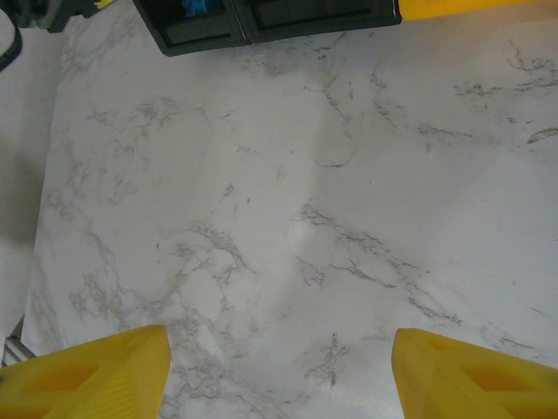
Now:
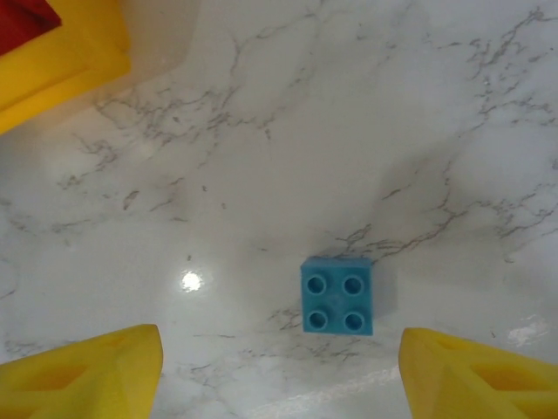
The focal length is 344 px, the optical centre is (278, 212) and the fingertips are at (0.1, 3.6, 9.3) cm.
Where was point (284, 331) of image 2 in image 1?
out of view
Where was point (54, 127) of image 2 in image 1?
[493, 27]
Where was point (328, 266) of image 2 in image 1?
out of view
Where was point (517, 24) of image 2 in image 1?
out of view
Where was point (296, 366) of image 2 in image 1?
out of view
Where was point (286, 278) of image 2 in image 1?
out of view
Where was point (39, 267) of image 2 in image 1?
[380, 157]
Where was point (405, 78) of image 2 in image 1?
out of view
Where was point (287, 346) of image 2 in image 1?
out of view
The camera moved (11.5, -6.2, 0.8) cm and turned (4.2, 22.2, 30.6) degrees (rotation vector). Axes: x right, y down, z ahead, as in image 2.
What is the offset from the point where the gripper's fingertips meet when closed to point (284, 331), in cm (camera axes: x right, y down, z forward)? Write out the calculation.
Match in image 1: out of view, so can't triangulate
Depth by eye ≈ 18.2 cm
Right of the camera = (x - centre x) × depth / focal length = (284 - 278) × 18.2 / 344 = 0.3 cm
Down from the camera = (y - centre y) × depth / focal length = (331 - 212) × 18.2 / 344 = 6.3 cm
Offset = (right, down, depth) - fingertips = (0.3, 6.3, 18.2) - (0.1, 3.6, 9.3) = (0.2, 2.7, 8.9) cm
Would the fingertips close on that exact spot? no
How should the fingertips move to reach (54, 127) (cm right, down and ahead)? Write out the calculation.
Match in image 1: (493, 27)
Lens distortion: small
Without the rotation = (493, 27) rotated by (-4.2, -22.2, -30.6) degrees = (242, 33)
Parallax in x = 242 - 54 = 188 px
Pixels from centre = 242 - 278 = -36 px
Depth = (focal length × move right - pixels from centre × move ahead) / parallax = (344 × 11.5 - (-36) × 0.8) / 188 = (3956 - (-28.8)) / 188 = 3984.8 / 188 = 21.2 cm
Right of the camera ≈ -14.0 cm
Down from the camera ≈ -5.3 cm
Offset = (right, down, depth) - fingertips = (-14.0, -5.3, 21.2) - (0.1, 3.6, 9.3) = (-14.1, -8.9, 11.9) cm
Would the fingertips close on that exact spot? no
